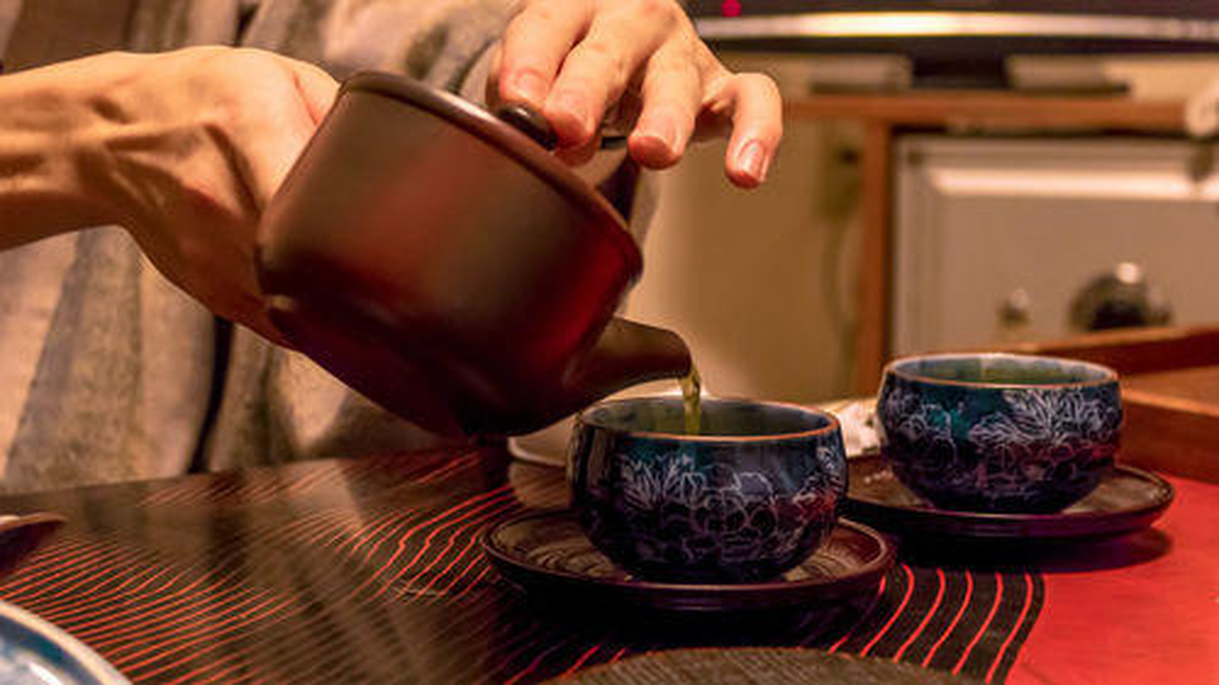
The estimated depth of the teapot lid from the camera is 671 mm.
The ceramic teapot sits 674 mm from the camera.
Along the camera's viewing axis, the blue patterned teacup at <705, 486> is 763 mm out.
